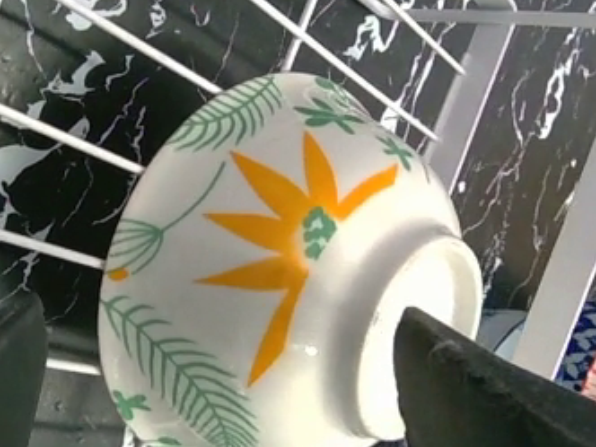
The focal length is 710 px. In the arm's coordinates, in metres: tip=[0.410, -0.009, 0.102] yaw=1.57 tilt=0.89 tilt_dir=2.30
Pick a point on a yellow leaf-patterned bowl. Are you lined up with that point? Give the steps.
Yellow leaf-patterned bowl: at (282, 230)
Going straight down, the gripper lands at: (159, 287)
Gap right in the image ≈ 0.021 m
Gap up in the image ≈ 0.014 m
Image right, in the arm's axes = (cos(yaw), sin(yaw)) = (cos(1.57), sin(1.57)) = (0.001, 1.000)
Image up, in the arm's axes = (-sin(yaw), cos(yaw)) = (-1.000, 0.001)
Move = gap right × image right + gap up × image up = 0.021 × (0.001, 1.000) + 0.014 × (-1.000, 0.001) = (-0.014, 0.021) m
New position = tip + move = (0.410, -0.009) + (-0.014, 0.021) = (0.396, 0.012) m
Length of the move = √((-0.014)² + 0.021²) = 0.025 m
Lined up (within 0.02 m)? 0.025 ≥ 0.02, so no
